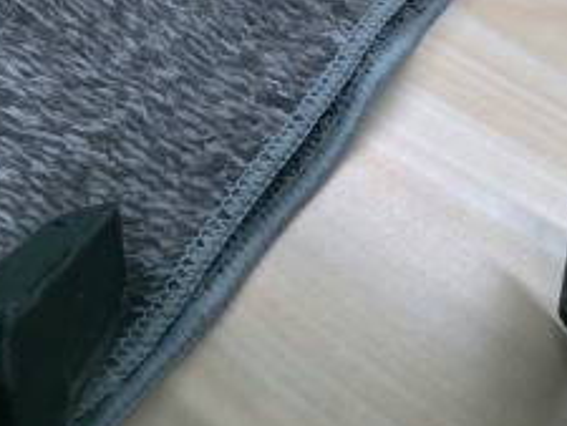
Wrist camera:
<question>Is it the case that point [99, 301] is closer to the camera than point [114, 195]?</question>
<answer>yes</answer>
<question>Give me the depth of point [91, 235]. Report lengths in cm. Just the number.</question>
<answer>7.9</answer>
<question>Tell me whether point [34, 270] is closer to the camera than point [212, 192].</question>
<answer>yes</answer>
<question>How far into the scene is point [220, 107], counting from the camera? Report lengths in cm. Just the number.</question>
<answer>10.9</answer>
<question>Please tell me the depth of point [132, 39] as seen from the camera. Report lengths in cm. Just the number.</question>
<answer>11.8</answer>
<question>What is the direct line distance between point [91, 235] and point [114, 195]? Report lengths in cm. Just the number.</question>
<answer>2.4</answer>
